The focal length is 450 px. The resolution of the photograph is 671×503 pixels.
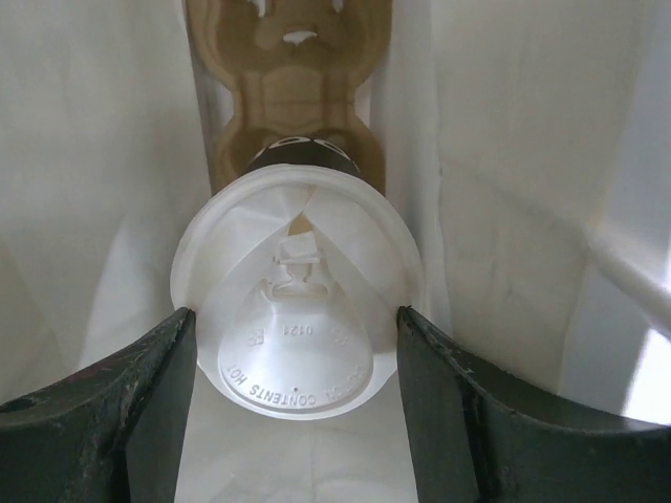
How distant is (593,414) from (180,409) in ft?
0.31

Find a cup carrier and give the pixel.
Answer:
(299, 63)

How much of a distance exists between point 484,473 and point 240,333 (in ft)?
0.29

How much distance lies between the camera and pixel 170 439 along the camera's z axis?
0.353ft

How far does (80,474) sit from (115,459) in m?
0.01

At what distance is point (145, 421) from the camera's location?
89mm

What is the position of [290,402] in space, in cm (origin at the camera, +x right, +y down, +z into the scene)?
(-1.5, 5.1, 15.2)

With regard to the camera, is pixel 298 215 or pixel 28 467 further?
pixel 298 215

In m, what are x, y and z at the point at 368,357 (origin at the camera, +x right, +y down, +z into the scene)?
(0.010, 0.034, 0.147)

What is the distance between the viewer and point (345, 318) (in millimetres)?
144

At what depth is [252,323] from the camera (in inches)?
5.64

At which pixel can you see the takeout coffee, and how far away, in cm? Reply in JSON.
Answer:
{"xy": [296, 278], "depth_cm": 14.1}

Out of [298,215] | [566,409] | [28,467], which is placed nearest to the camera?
[28,467]

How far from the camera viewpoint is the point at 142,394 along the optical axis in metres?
0.09

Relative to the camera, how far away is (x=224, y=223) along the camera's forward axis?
0.13m

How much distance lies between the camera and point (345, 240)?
134mm

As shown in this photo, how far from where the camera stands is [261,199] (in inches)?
5.17

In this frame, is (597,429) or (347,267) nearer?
(597,429)

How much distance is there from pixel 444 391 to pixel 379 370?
5.2 centimetres
